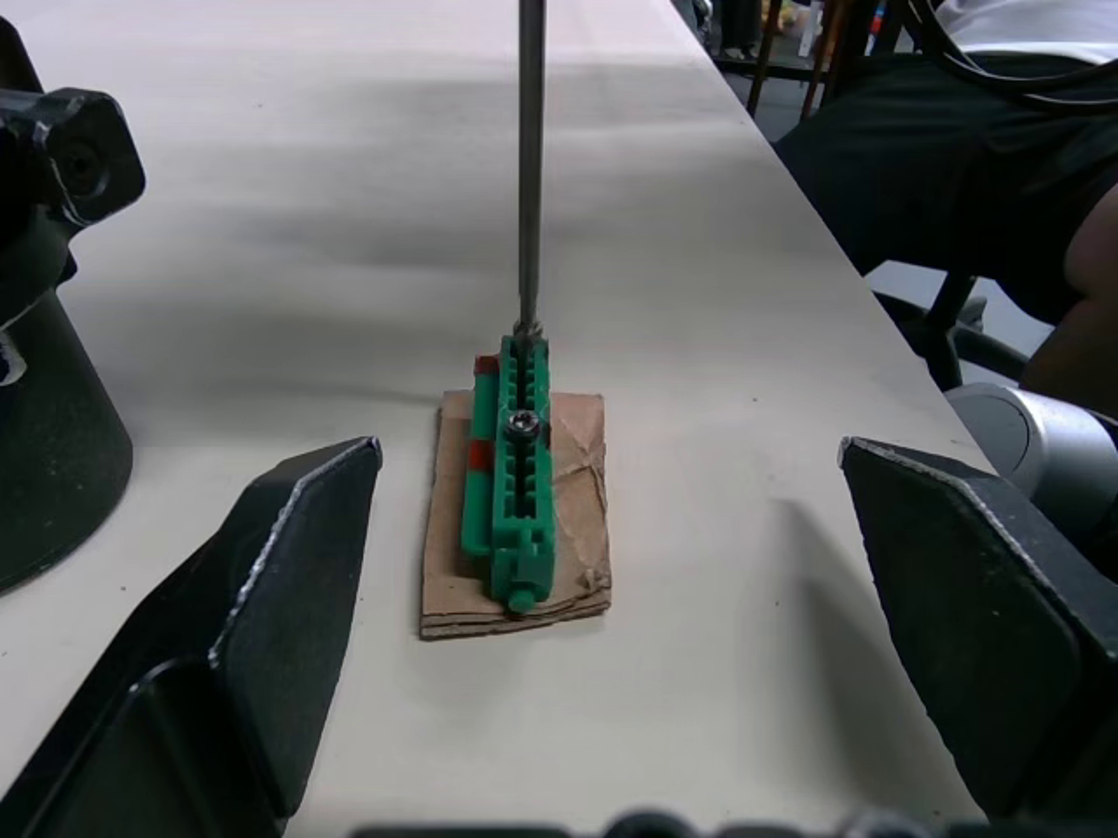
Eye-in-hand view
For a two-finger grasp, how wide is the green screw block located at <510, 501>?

1.3 centimetres

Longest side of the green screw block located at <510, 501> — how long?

4.2 centimetres

